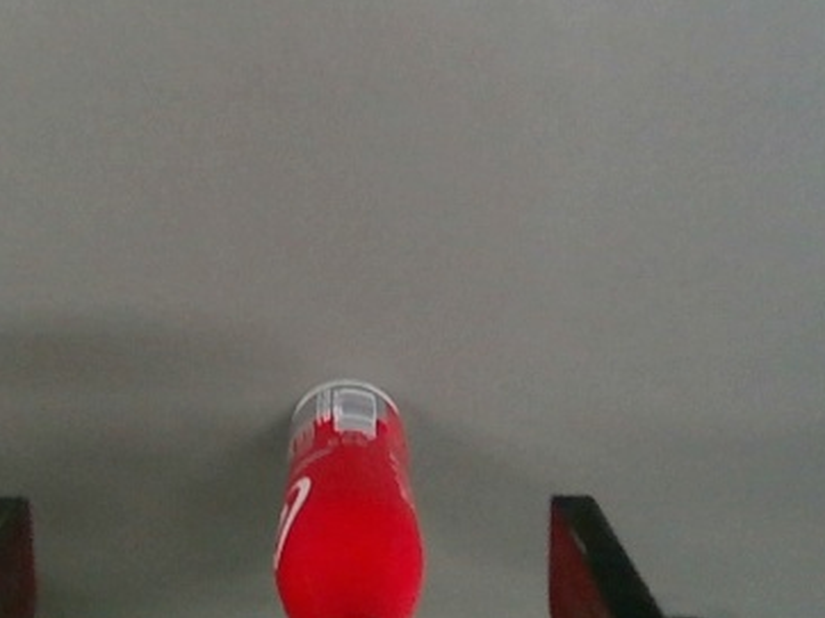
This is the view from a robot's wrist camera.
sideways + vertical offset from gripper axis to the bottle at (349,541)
Move the gripper 1.3 cm to the right and 6.8 cm down.
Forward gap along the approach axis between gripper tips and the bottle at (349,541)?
Something like 11.9 cm.
